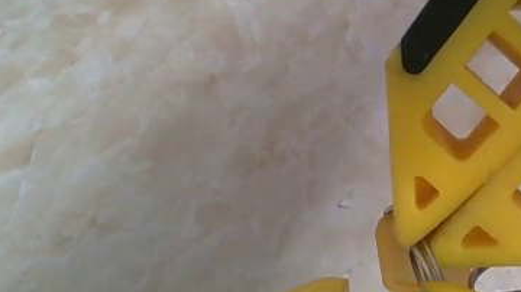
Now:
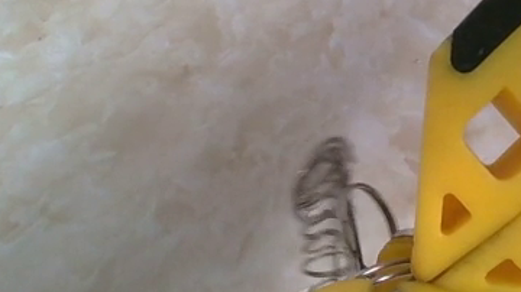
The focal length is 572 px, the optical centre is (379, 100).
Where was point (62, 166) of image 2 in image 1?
[106, 180]
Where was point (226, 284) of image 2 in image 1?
[269, 276]
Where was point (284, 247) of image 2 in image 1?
[320, 237]
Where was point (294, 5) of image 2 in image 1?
[309, 5]
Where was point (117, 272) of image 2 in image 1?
[166, 273]
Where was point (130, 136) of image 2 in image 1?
[166, 146]
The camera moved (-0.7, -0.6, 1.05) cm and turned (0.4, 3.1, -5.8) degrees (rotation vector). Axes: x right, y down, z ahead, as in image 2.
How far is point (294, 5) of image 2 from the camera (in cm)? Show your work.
In image 1: (309, 5)
Lens distortion: small
Corrected for the turn = (309, 5) rotated by (-0.4, -3.1, 5.8) degrees = (287, 0)
Disparity in x = 287 - 294 = -7 px, too small to triangulate
Depth by eye ≈ 48.2 cm
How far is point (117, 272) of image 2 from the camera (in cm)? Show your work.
In image 1: (166, 273)
Lens distortion: small
Corrected for the turn = (166, 273) rotated by (-0.4, -3.1, 5.8) degrees = (112, 257)
Disparity in y = 257 - 272 = -15 px
Pixels from centre = 257 - 100 = 157 px
Depth = (focal length × move down - pixels from centre × move ahead) / disparity = (572 × (-0.6) - 157 × 1.05) / (-15) = (-343.2 - 164.85) / (-15) = -508.05 / (-15) = 33.9 cm
